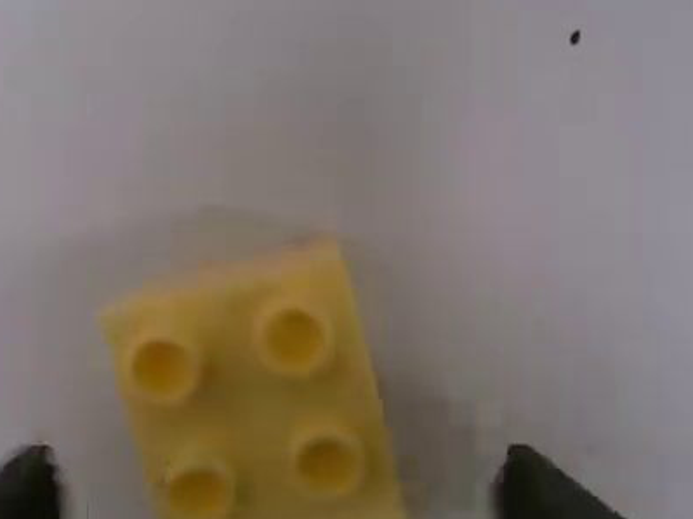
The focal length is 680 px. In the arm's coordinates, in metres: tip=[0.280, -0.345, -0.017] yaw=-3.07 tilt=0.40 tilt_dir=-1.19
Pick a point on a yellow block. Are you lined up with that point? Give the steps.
Yellow block: pixel (257, 424)
Where the gripper would land: (271, 485)
Gap right in the image ≈ 0.000 m
Gap up in the image ≈ 0.012 m
Image right, in the arm's axes = (cos(yaw), sin(yaw)) = (cos(-3.07), sin(-3.07)) = (-0.997, -0.072)
Image up, in the arm's axes = (-sin(yaw), cos(yaw)) = (0.072, -0.997)
Move = gap right × image right + gap up × image up = 0.000 × (-0.997, -0.072) + 0.012 × (0.072, -0.997) = (0.001, -0.012) m
Goal = tip + move = (0.280, -0.345) + (0.001, -0.012) = (0.281, -0.357) m
Length of the move = √(0.001² + (-0.012)²) = 0.012 m
Lined up (within 0.02 m)? 0.012 < 0.02, so yes
